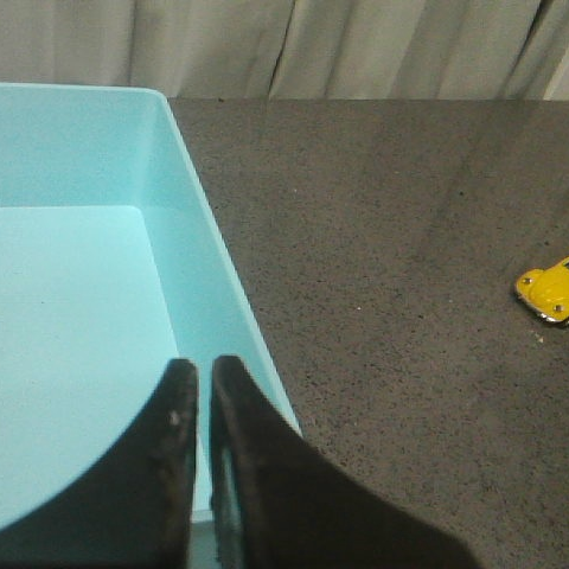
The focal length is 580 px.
am i left of the yellow beetle at (551, 291)
Return a boolean.
true
The yellow beetle at (551, 291): how far in front of the fingers, along the direction the hand points, in mm?
319 mm
Sideways distance, fingertips to the blue box at (25, 249), in mm?
left: 124 mm
would 100 mm of forward travel leave the gripper short of the blue box at (25, 249)
Return a boolean.
true
